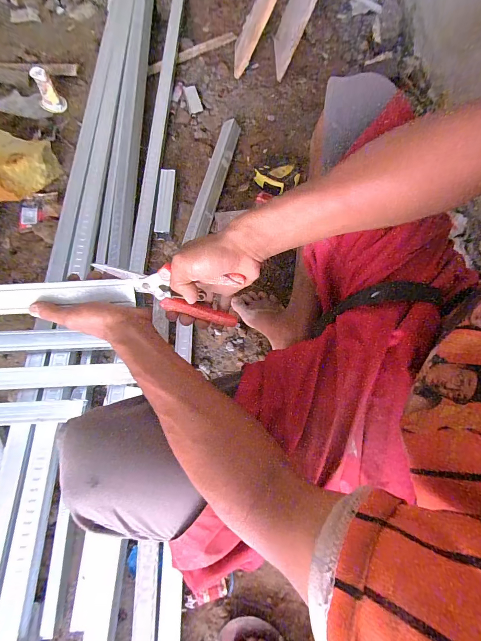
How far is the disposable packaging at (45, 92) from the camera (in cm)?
83.9
